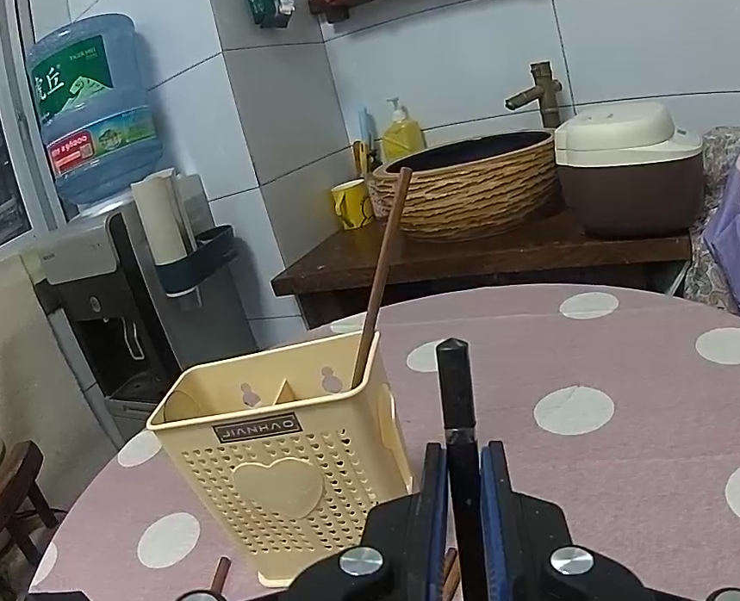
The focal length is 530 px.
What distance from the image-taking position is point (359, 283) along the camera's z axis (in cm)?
99.5

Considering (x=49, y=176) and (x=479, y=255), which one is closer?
(x=479, y=255)

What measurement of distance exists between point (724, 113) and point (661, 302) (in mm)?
750

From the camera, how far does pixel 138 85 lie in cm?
100.5

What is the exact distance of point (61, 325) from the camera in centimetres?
112.1

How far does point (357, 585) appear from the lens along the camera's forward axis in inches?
2.81

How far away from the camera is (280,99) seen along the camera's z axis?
1.142 metres

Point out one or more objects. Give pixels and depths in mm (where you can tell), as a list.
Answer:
- water dispenser (95,112)
- rice cooker (629,168): 669 mm

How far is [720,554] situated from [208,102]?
1.136 meters

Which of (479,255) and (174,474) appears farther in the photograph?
(479,255)

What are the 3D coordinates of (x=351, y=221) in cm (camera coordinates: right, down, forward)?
(-4.6, -19.0, 127.3)

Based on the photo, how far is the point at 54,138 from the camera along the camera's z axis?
0.934 m

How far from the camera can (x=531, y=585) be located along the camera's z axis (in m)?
0.070

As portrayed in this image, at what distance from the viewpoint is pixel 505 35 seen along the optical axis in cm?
110.2

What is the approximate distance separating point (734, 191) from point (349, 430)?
724 millimetres

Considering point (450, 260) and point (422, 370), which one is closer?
point (422, 370)

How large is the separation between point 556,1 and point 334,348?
1074mm

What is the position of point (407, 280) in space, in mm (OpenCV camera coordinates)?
(65, -36, 939)
